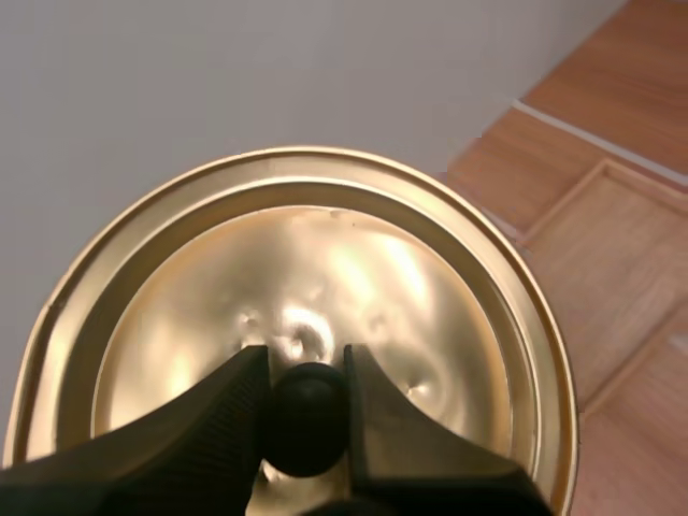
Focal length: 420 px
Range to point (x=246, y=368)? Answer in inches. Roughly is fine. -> approx. 4 inches
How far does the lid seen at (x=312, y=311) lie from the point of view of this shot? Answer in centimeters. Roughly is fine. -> approx. 15 centimeters
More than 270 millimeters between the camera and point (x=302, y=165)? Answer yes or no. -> no
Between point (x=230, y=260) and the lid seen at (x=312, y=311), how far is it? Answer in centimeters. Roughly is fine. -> approx. 3 centimeters
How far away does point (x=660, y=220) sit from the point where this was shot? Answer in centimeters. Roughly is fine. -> approx. 48 centimeters
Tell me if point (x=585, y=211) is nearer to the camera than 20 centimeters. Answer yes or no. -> no
